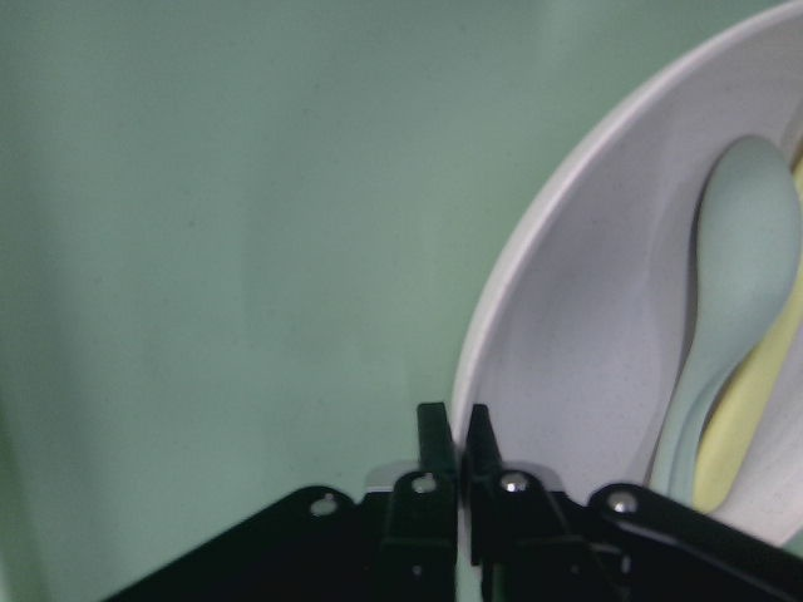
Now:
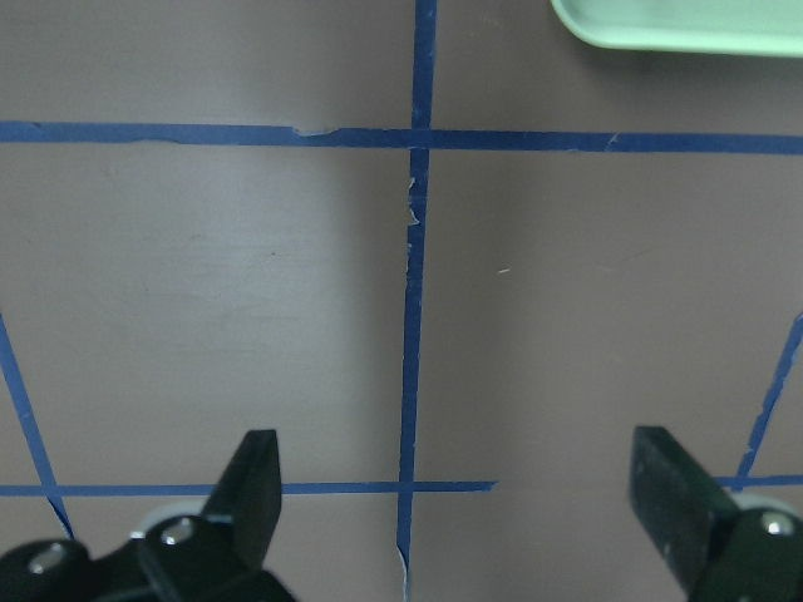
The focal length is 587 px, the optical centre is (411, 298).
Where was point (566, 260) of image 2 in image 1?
out of view
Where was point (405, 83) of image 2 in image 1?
out of view
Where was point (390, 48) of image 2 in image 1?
out of view
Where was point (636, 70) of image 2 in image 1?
out of view
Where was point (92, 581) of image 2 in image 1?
on the gripper
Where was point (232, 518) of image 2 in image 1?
on the gripper
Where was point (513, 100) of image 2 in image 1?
out of view
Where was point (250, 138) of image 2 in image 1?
out of view
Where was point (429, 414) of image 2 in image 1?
out of view
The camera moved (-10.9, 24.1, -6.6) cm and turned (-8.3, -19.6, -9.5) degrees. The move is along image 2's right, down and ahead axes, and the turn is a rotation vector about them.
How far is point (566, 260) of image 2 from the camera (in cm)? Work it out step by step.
Match in image 1: out of view, so can't triangulate
Depth ≈ 33.2 cm
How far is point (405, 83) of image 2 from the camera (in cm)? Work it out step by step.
Match in image 1: out of view, so can't triangulate
Depth ≈ 28.5 cm
